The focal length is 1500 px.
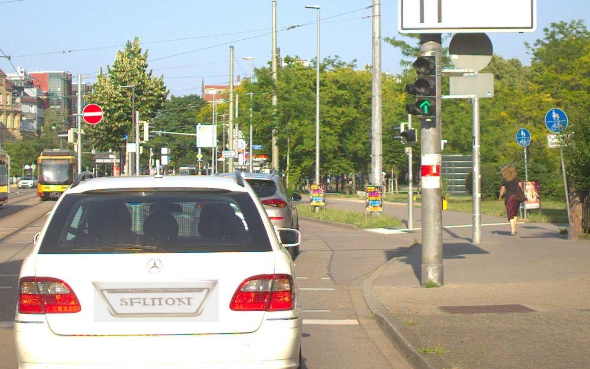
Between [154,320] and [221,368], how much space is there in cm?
46

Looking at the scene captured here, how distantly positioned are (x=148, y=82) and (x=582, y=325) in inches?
1736

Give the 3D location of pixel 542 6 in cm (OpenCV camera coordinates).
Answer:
(323, -231, 1970)

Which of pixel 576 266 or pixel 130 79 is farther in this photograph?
pixel 130 79

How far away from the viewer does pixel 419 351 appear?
12024 millimetres

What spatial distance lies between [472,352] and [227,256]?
3674 millimetres

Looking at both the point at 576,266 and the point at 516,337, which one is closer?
the point at 516,337

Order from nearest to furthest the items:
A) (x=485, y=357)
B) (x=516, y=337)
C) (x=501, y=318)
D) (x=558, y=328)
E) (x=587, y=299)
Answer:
(x=485, y=357) → (x=516, y=337) → (x=558, y=328) → (x=501, y=318) → (x=587, y=299)

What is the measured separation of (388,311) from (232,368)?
809 centimetres

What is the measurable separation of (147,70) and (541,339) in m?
45.1

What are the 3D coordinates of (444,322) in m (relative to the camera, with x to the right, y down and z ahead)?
(1.40, 1.28, 14.08)

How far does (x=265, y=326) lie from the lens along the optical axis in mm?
8397

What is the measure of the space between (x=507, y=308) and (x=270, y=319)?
850 cm

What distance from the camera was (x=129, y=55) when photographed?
188ft

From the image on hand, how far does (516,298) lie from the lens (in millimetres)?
17707

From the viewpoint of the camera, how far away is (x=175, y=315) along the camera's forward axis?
838 centimetres

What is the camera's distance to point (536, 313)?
15.5m

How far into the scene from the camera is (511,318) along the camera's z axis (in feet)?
48.8

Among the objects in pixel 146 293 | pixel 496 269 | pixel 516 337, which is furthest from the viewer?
pixel 496 269

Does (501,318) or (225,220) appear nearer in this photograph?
(225,220)

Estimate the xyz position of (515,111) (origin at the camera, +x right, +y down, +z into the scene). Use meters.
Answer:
(10.25, -3.36, 69.93)

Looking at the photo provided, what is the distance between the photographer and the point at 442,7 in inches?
776

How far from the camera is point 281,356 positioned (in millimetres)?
8360
